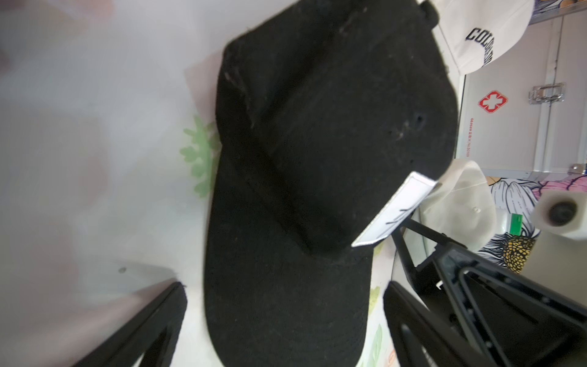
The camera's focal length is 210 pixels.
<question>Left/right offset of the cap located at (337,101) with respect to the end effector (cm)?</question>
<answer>Right by 1.9 cm</answer>
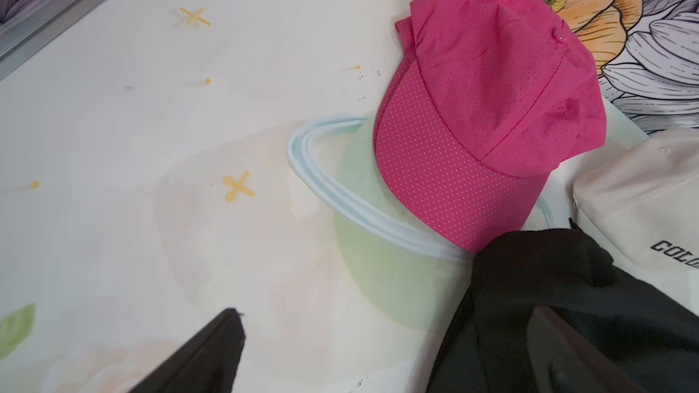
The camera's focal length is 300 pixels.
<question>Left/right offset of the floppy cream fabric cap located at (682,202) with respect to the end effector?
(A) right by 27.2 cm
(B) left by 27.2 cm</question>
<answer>(A) right by 27.2 cm</answer>
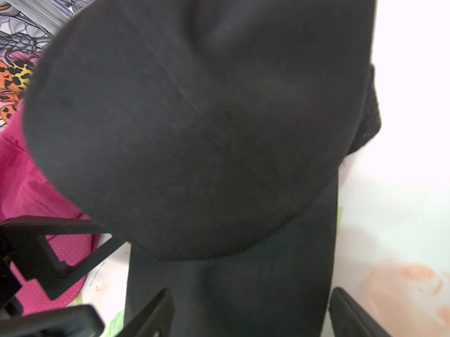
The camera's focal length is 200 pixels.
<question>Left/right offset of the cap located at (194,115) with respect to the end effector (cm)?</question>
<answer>Left by 1.9 cm</answer>
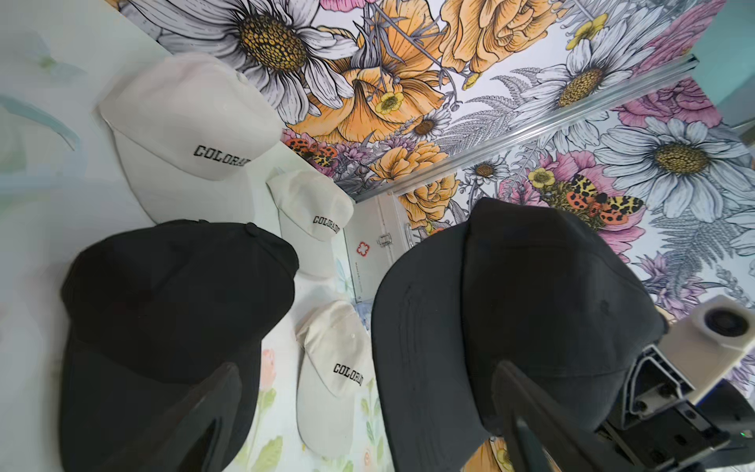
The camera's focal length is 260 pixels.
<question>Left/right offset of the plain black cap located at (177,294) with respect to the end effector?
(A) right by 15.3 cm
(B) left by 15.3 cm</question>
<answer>(B) left by 15.3 cm</answer>
